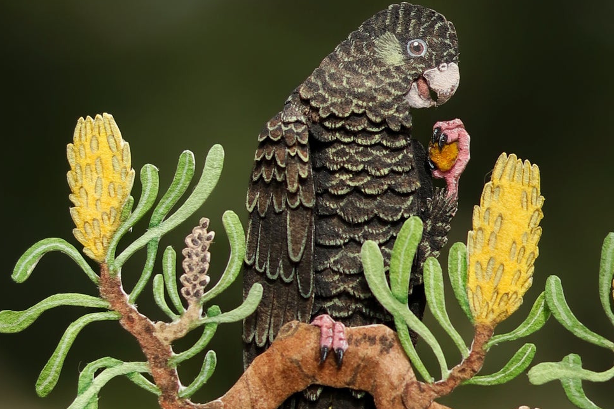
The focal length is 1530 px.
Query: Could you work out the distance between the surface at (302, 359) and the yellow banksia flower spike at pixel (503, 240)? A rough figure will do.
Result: 3 cm
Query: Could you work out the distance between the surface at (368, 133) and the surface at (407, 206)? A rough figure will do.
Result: 1 cm
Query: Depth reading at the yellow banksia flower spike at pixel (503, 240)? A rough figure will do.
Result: 18 cm
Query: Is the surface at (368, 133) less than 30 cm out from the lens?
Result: Yes
